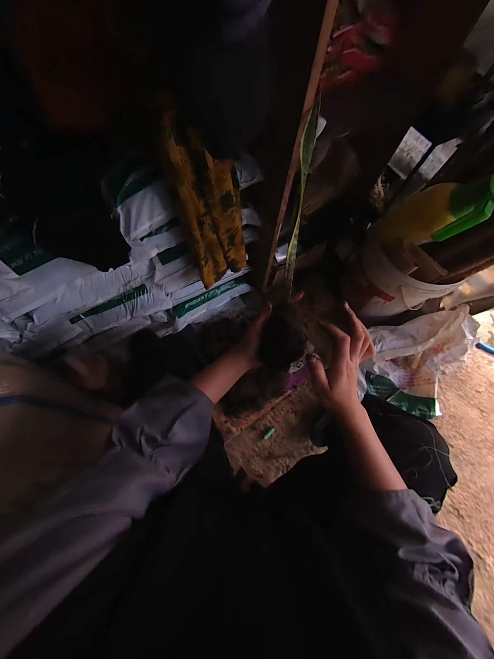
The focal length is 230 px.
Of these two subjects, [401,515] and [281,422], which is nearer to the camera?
[401,515]

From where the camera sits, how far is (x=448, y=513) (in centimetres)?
79.1

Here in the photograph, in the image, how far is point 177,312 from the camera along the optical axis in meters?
0.78

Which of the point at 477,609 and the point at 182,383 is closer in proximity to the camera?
the point at 182,383

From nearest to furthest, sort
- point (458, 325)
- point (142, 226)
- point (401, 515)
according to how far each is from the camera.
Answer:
point (401, 515) → point (142, 226) → point (458, 325)

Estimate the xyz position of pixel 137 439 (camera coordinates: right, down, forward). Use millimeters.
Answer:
(-150, 151, 311)

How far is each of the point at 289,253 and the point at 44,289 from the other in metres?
0.45

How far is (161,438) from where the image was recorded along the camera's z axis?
317mm

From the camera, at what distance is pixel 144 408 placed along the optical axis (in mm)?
339

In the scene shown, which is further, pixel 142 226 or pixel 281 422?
pixel 281 422

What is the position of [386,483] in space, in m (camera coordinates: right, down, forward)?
(0.190, 0.209, 0.309)

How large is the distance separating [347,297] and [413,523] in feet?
2.26

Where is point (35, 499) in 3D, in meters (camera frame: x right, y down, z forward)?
(-0.450, 0.362, 0.485)

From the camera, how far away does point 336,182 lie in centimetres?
71.2

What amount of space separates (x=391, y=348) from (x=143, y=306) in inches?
32.10

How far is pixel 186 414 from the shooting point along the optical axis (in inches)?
13.36

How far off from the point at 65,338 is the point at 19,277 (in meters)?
0.23

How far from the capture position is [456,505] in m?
0.80

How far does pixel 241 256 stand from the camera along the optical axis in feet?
2.06

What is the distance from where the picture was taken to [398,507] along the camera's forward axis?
0.30m

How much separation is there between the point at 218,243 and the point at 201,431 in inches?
16.38

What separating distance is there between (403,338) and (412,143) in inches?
25.90

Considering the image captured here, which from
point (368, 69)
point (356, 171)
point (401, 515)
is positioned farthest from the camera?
point (356, 171)
